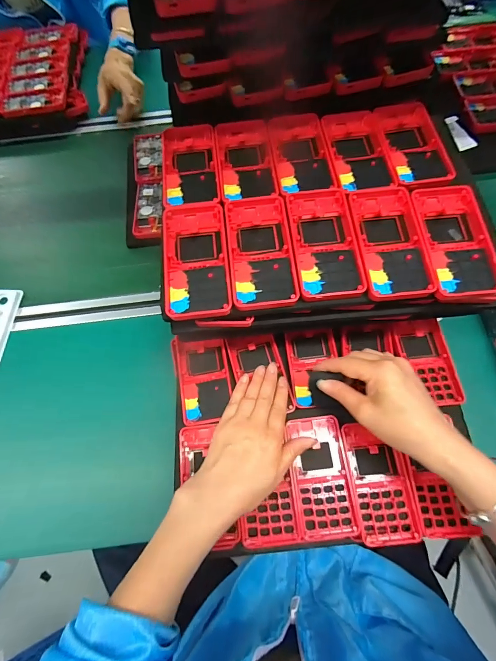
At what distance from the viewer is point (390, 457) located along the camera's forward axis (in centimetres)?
37.9

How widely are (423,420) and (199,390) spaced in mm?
246

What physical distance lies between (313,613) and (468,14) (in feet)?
4.208

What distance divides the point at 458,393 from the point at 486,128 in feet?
1.305

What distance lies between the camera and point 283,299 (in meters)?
0.307

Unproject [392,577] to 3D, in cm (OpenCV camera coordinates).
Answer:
(20.4, 34.9, 46.1)

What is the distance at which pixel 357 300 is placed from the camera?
32.0 cm

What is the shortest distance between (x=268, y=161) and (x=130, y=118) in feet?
1.581

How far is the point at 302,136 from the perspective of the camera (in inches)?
15.68

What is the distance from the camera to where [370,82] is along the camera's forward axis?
40.8 cm

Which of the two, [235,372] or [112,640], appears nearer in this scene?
[112,640]

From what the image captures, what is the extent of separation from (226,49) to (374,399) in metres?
0.424

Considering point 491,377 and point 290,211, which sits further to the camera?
point 491,377

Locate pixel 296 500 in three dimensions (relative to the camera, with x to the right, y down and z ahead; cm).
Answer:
(5.3, 18.5, 35.6)

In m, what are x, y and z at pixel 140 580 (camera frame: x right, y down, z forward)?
(-0.097, 0.226, 0.296)

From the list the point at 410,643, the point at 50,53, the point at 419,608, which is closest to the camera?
the point at 410,643

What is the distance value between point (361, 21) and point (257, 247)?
0.320 meters

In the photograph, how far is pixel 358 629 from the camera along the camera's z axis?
335 mm

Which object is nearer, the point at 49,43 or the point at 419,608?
the point at 419,608

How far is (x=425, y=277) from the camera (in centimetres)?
31.5

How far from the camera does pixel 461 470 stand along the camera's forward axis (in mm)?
277

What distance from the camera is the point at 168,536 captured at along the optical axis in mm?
303

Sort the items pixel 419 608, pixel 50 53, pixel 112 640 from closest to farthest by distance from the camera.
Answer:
1. pixel 112 640
2. pixel 419 608
3. pixel 50 53
